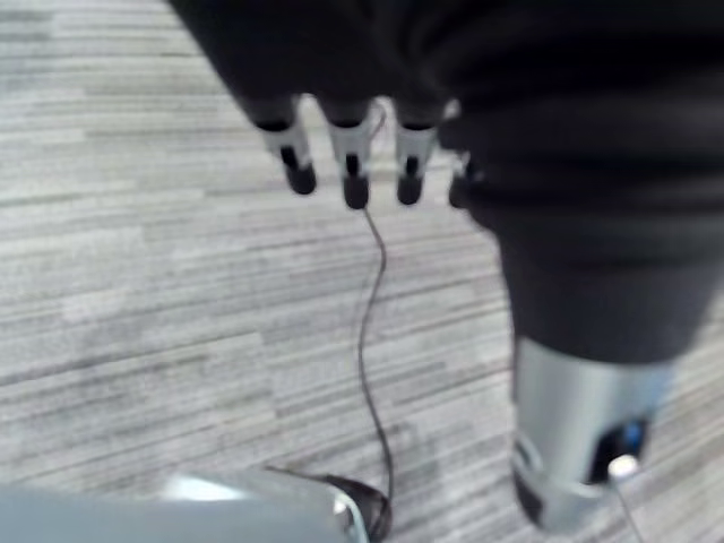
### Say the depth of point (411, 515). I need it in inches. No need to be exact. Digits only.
18

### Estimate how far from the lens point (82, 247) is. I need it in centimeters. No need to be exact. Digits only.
52

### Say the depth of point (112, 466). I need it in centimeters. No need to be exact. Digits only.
41

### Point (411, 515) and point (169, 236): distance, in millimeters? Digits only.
555

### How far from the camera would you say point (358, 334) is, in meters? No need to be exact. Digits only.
0.56

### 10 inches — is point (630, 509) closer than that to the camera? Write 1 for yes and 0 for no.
0

